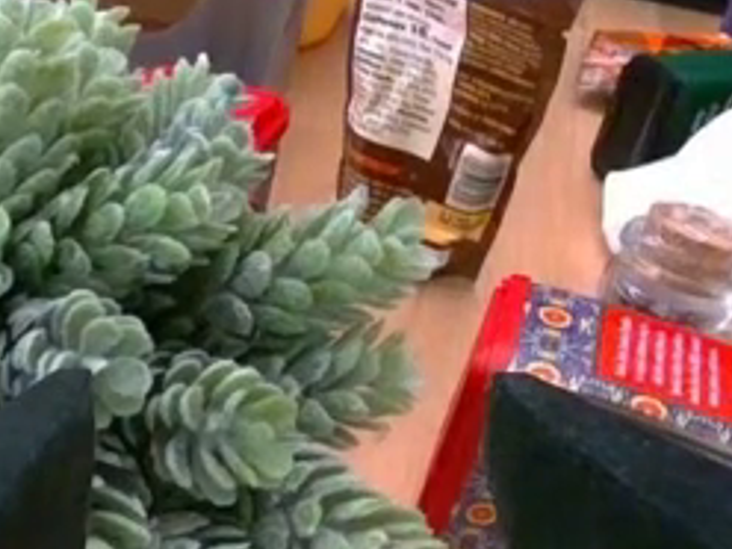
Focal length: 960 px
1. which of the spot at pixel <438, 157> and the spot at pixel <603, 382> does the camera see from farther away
My answer is the spot at pixel <438, 157>.
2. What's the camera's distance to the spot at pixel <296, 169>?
Roughly 0.414m from the viewpoint.
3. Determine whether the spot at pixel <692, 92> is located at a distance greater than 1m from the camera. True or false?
false
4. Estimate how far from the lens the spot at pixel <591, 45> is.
Its depth is about 0.559m.
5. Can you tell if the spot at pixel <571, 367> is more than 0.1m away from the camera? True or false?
true
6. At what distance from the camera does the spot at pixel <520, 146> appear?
0.335m or so.
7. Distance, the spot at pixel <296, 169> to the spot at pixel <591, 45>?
Just about 0.225m.
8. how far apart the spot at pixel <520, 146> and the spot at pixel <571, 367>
It comes to 0.127m.
